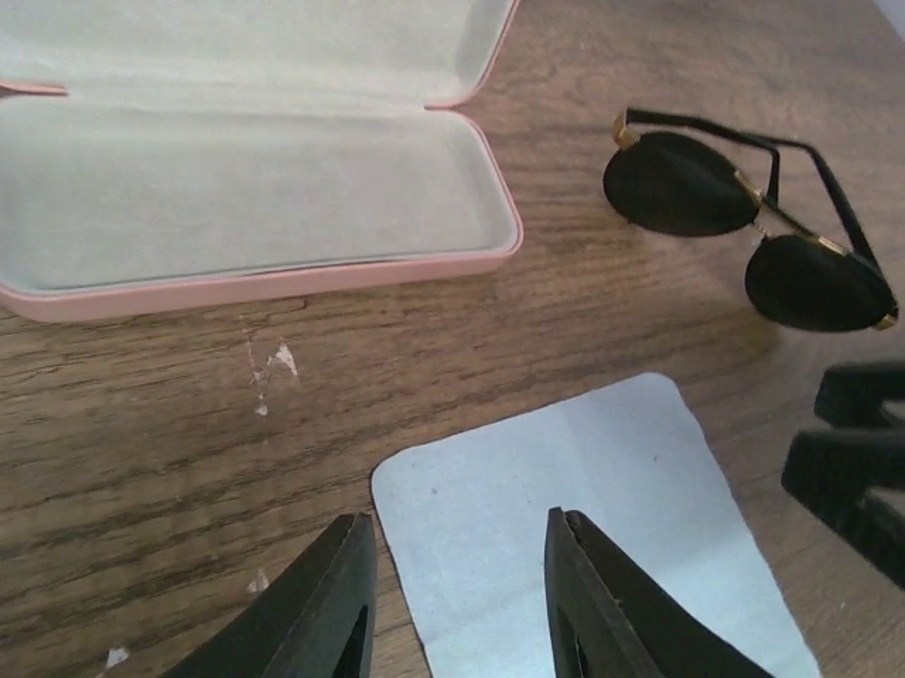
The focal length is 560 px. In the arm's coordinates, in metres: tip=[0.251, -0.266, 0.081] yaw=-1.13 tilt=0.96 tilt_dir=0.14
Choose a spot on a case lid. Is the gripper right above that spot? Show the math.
Case lid: at (413, 50)
Where the gripper would land: (362, 574)
Gap right in the image ≈ -0.002 m
Gap up in the image ≈ 0.177 m
Image right, in the arm's axes = (cos(yaw), sin(yaw)) = (cos(-1.13), sin(-1.13)) = (0.427, -0.904)
Image up, in the arm's axes = (-sin(yaw), cos(yaw)) = (0.904, 0.427)
Move = gap right × image right + gap up × image up = -0.002 × (0.427, -0.904) + 0.177 × (0.904, 0.427) = (0.159, 0.077) m
New position = tip + move = (0.251, -0.266) + (0.159, 0.077) = (0.410, -0.189) m
Distance to move = √(0.159² + 0.077²) = 0.177 m
Lined up (within 0.02 m)? 0.177 ≥ 0.02, so no
